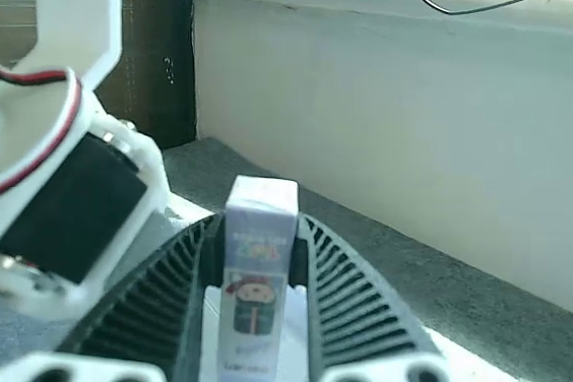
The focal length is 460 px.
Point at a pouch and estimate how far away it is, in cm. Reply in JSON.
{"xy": [250, 341], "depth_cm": 12.7}
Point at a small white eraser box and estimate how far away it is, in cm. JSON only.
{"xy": [255, 285], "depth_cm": 11.9}
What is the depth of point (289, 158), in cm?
63.9
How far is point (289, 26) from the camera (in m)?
0.587
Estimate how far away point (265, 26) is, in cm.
61.8
